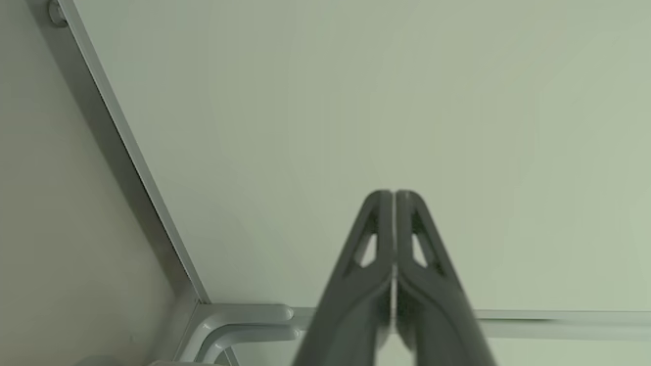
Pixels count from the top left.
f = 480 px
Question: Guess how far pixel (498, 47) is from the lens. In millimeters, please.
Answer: Roughly 528 millimeters.

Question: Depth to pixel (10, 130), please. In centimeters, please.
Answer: I'd estimate 60.3 centimeters.

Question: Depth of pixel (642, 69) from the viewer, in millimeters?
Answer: Close to 504 millimeters.

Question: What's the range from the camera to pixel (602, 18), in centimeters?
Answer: The depth is 48.2 centimeters.

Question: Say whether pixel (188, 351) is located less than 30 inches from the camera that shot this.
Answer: No.

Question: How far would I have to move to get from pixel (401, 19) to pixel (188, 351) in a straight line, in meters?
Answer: Approximately 0.719 meters.

